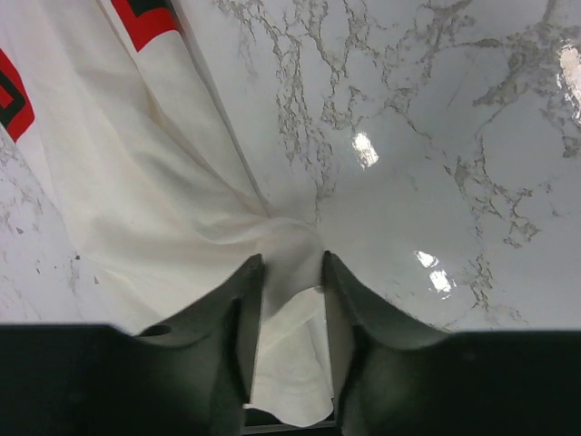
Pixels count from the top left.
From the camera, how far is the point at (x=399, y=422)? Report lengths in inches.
about 2 inches
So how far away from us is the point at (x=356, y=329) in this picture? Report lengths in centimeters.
about 8 centimeters
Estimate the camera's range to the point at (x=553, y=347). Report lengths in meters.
about 0.03 meters
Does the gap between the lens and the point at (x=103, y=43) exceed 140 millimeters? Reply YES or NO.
YES
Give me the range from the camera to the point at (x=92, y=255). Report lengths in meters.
about 0.23 meters
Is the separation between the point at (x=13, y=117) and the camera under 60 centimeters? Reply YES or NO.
YES
